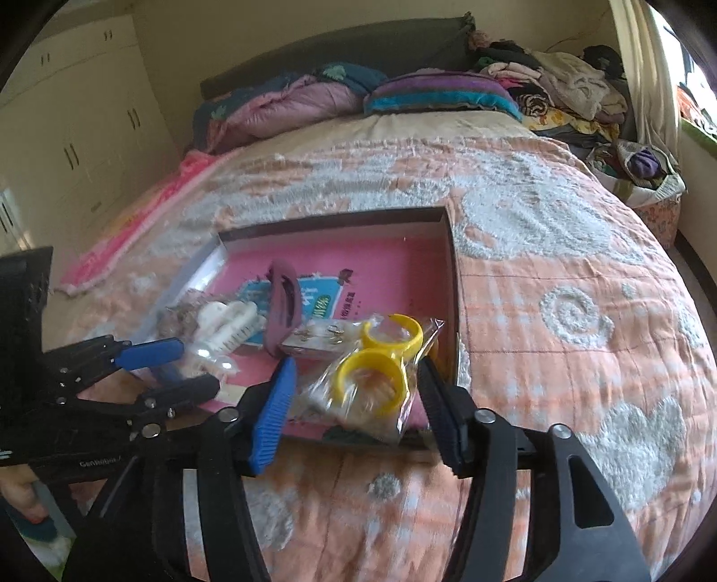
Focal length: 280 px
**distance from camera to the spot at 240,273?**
roughly 31.8 centimeters

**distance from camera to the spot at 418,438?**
roughly 11.4 centimeters

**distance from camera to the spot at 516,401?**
roughly 14.8 centimeters

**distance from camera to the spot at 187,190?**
roughly 78.0 centimeters

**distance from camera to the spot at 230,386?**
roughly 20.0 centimeters

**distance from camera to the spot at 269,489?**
roughly 14.3 centimeters

